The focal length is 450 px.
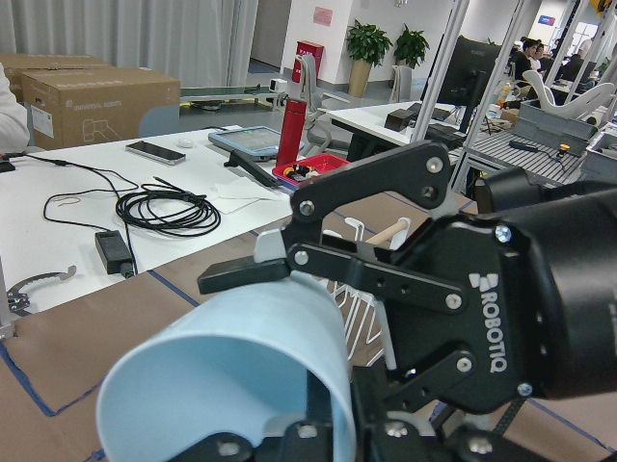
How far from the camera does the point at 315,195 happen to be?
0.163m

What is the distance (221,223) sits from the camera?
106.5 cm

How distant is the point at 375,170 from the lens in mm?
159

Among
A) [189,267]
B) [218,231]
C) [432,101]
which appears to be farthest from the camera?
[432,101]

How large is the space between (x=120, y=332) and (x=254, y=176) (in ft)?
2.583

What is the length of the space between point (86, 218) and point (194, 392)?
0.898m

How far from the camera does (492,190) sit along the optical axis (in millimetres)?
225

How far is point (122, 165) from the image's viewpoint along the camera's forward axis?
1.228 meters

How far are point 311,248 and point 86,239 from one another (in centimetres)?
86.1

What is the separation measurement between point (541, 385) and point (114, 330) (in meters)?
0.573

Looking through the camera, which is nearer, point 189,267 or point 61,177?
point 189,267

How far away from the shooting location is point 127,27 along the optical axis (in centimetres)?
353.3

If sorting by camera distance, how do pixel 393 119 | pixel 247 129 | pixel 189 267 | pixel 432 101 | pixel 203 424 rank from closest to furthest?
pixel 203 424, pixel 189 267, pixel 432 101, pixel 247 129, pixel 393 119

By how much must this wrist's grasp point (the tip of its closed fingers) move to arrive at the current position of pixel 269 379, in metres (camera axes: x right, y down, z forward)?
(-0.032, 0.011, 0.047)

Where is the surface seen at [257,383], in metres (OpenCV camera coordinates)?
(-0.024, 0.070, 0.206)

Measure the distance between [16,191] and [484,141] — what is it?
1.804 m

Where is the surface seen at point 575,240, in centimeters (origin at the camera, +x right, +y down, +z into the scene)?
(8.8, 0.2, 14.8)

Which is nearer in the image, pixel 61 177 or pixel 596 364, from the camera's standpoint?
pixel 596 364

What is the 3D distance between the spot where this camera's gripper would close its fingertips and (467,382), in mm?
47

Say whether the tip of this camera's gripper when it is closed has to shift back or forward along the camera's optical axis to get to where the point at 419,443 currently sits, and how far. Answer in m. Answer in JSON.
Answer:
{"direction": "back", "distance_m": 0.052}

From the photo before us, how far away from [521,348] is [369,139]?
1.993m

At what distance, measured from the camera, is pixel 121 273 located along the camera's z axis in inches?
32.04

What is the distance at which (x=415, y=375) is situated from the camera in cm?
16.9

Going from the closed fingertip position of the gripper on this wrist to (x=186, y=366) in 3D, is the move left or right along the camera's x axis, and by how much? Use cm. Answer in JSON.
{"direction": "left", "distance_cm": 6.5}

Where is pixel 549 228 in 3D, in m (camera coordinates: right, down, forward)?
(0.082, -0.001, 0.153)

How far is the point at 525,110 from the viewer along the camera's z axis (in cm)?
224.9
